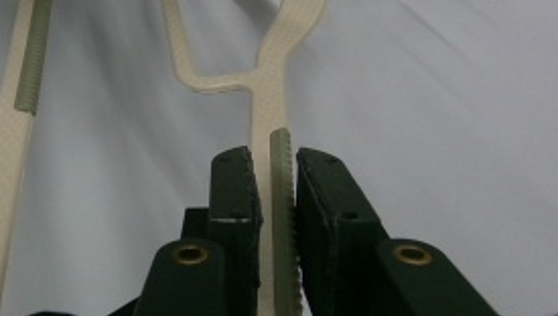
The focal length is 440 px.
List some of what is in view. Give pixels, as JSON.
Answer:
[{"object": "hanger", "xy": [283, 37]}]

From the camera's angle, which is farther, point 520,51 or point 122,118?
point 520,51

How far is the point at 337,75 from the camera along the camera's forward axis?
220 millimetres

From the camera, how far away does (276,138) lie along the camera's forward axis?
12.6 centimetres

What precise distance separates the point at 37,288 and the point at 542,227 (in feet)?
0.664

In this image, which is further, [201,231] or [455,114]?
[455,114]

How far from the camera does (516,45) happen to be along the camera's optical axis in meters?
0.253

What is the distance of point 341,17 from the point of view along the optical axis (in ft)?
0.794

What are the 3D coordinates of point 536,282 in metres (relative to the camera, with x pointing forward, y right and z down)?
(0.184, 0.101, 0.049)

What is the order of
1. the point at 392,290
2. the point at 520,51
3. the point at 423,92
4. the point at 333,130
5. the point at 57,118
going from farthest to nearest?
the point at 520,51 > the point at 423,92 > the point at 333,130 > the point at 57,118 > the point at 392,290

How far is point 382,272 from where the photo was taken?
68 mm

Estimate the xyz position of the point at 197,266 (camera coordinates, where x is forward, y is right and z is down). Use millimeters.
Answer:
(66, -12, 17)

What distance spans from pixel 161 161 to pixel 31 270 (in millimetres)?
64

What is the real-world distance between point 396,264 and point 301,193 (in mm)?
30

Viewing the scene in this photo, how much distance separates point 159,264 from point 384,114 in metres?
0.166

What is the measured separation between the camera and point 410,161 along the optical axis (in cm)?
20.2

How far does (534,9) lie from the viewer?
0.272m

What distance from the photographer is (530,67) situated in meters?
0.245
